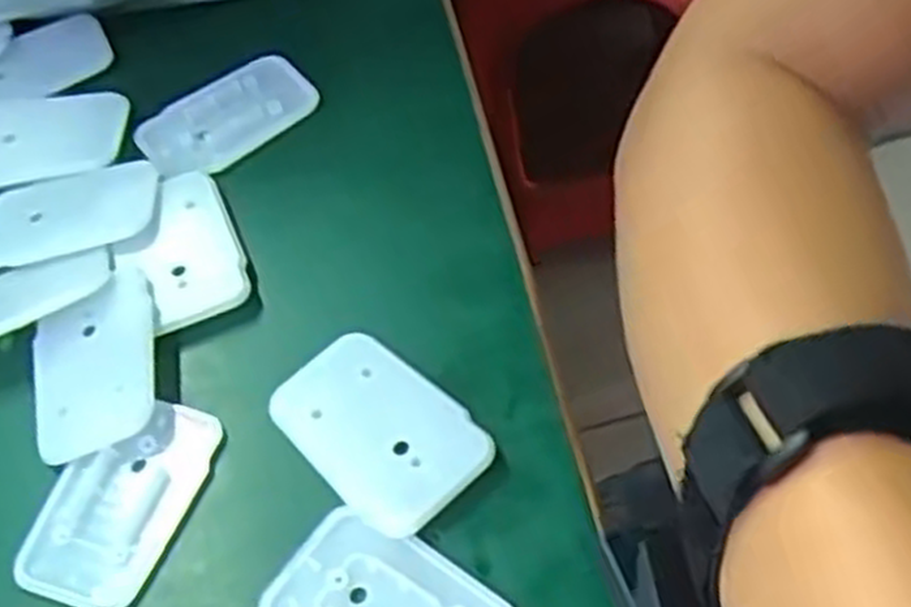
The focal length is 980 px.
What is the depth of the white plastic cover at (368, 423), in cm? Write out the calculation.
Endpoints: (315, 356), (447, 505)
Physical size: about 6.2 cm
Size in the image = sqrt((447 - 315)^2 + (505 - 356)^2) = 199 px
Distance from the camera = focal length * physical size / size in the image = 980 * 6.2 / 199 = 30.5 cm
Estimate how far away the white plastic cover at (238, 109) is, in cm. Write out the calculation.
Endpoints: (154, 167), (302, 73)
Physical size: about 6.9 cm
Size in the image = sqrt((302 - 154)^2 + (167 - 73)^2) = 175 px
Distance from the camera = focal length * physical size / size in the image = 980 * 6.9 / 175 = 38.6 cm
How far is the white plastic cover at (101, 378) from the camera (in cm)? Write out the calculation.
Endpoints: (115, 270), (118, 442)
Physical size: about 5.7 cm
Size in the image = sqrt((118 - 115)^2 + (442 - 270)^2) = 172 px
Distance from the camera = focal length * physical size / size in the image = 980 * 5.7 / 172 = 32.5 cm
